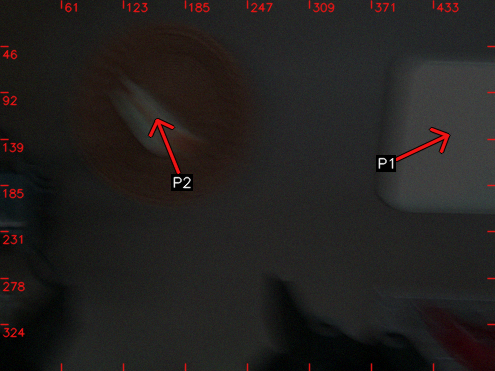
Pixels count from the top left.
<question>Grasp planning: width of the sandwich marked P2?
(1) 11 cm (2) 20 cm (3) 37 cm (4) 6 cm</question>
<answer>(4) 6 cm</answer>
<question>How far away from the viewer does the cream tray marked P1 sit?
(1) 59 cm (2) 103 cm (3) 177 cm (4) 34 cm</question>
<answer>(1) 59 cm</answer>
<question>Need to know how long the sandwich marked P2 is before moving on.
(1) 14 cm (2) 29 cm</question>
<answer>(1) 14 cm</answer>
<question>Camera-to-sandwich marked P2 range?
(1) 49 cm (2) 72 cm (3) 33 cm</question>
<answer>(1) 49 cm</answer>
